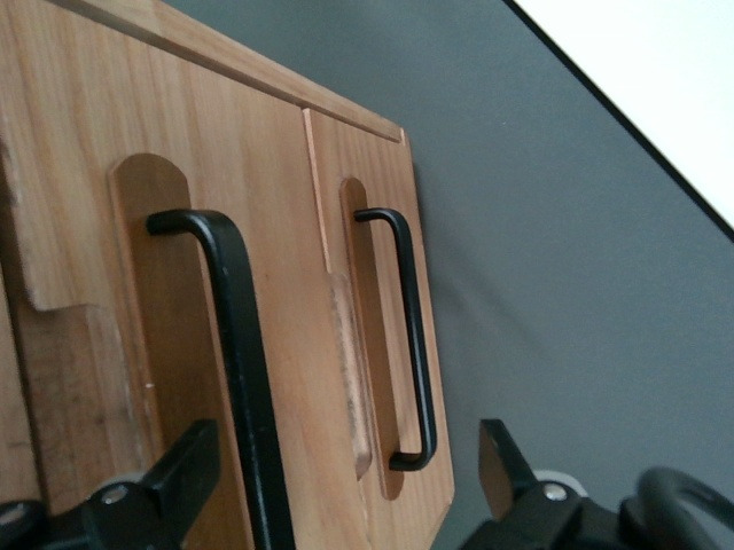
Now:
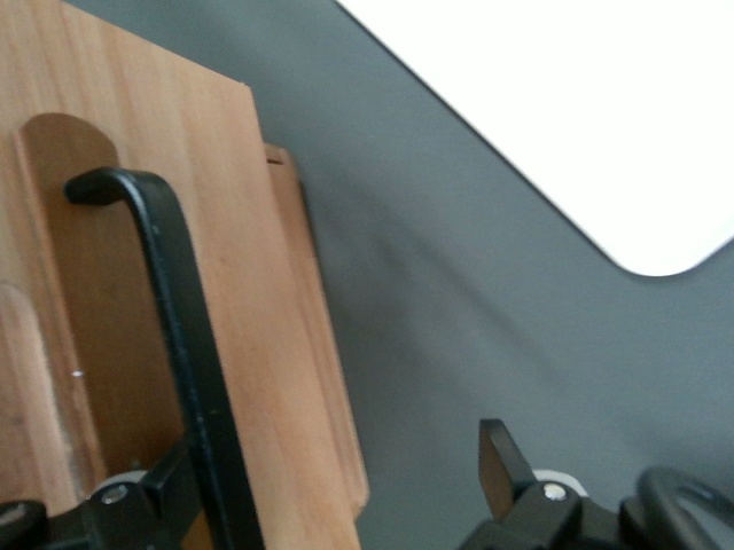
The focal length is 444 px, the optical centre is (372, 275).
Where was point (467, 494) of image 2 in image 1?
hidden
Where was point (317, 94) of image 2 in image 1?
[445, 73]
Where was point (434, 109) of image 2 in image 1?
[579, 99]
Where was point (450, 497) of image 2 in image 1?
hidden
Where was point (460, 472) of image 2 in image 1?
hidden
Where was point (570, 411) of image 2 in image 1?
[696, 432]
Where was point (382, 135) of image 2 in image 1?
[515, 123]
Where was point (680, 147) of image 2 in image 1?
out of view
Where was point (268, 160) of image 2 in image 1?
[391, 140]
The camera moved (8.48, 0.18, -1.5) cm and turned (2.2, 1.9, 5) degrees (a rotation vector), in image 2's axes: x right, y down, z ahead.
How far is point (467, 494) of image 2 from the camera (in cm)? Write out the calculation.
In image 1: hidden, so can't triangulate
Depth ≈ 38.5 cm
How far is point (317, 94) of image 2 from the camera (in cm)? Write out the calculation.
In image 1: (445, 73)
Lens distortion: small
With the camera's turn undone = (445, 73) rotated by (-2.2, -1.9, -5) degrees = (412, 89)
Shift in x = 412 − 317 = 95 px
Pixels from centre = 412 − 372 = 40 px
Depth = (focal length × move right − pixels from centre × move ahead) / shift = (444 × 8.48 − 40 × (-1.5)) / 95 = (3765.12 − (-60)) / 95 = 3825.12 / 95 = 40.3 cm
